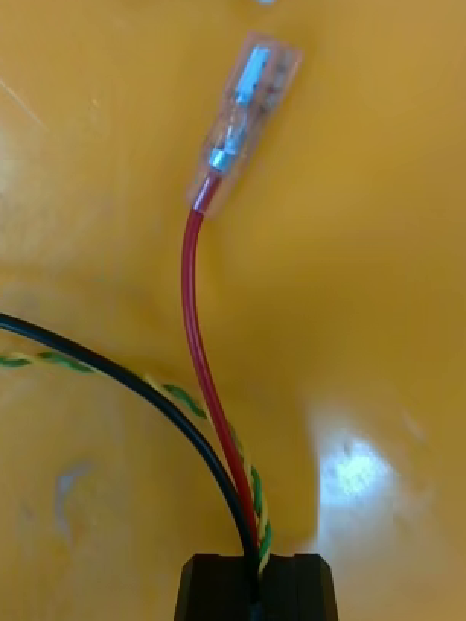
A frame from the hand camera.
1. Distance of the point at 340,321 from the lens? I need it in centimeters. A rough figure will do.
The camera is 9 centimeters from the point at 340,321.
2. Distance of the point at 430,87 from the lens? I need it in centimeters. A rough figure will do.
The camera is 8 centimeters from the point at 430,87.
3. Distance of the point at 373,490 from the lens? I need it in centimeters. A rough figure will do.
The camera is 11 centimeters from the point at 373,490.
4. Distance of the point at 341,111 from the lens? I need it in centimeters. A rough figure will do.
The camera is 8 centimeters from the point at 341,111.
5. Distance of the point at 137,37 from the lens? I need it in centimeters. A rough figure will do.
The camera is 7 centimeters from the point at 137,37.
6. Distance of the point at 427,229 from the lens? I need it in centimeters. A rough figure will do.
The camera is 8 centimeters from the point at 427,229.
